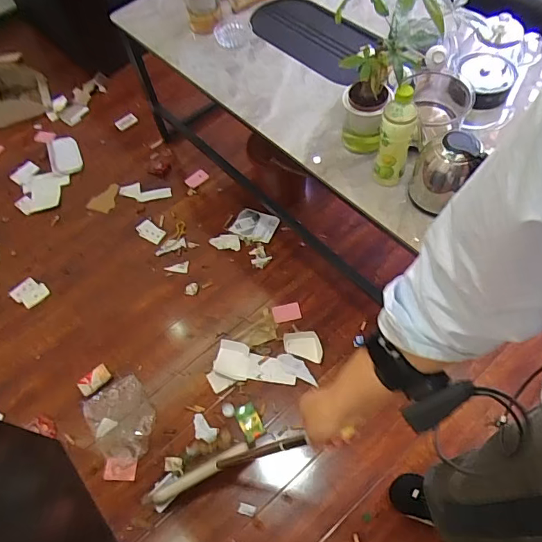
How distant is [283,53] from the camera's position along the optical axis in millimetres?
1152

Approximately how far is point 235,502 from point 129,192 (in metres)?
1.056

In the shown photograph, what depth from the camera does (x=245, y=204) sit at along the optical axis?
155.3 cm

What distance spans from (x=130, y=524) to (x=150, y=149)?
1.226 m

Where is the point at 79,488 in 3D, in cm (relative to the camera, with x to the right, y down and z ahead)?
(-49.2, 55.8, 114.8)

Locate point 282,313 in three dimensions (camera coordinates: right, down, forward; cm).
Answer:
(3.4, 12.6, 131.6)

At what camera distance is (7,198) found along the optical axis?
63.34 inches

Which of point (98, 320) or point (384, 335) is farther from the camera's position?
point (98, 320)

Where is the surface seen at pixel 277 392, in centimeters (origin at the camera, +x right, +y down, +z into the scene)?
(1.8, 32.8, 120.5)

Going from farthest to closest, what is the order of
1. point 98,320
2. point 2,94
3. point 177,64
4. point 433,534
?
point 2,94 > point 98,320 > point 177,64 > point 433,534

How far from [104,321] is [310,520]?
2.592 ft

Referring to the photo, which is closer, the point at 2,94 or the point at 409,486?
the point at 409,486

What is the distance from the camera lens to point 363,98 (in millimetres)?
909

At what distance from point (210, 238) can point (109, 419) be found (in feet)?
2.016

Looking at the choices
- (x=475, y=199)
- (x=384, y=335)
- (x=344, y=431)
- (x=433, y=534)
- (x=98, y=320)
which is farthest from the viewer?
(x=98, y=320)

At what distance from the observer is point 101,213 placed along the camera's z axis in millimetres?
1535

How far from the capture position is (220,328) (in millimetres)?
1311

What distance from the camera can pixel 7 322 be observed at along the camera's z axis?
137.7 centimetres

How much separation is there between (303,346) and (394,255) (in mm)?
393

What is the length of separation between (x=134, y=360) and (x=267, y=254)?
0.507m

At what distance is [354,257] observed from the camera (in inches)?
54.15

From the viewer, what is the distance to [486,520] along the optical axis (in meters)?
0.439

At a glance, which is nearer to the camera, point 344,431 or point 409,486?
point 344,431
